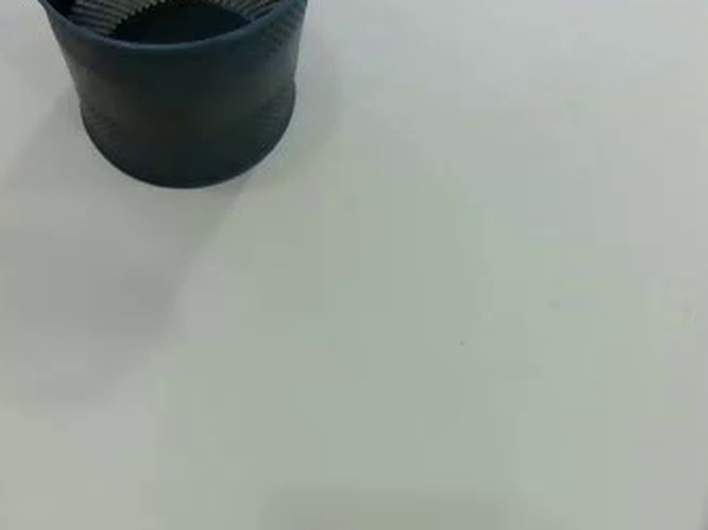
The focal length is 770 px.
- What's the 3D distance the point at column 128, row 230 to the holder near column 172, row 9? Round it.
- 4 in
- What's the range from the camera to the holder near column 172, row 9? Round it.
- 11 in
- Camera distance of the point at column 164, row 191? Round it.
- 11 in
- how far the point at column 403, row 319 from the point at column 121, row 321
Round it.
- 4 in
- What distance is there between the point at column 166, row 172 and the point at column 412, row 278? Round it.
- 4 in
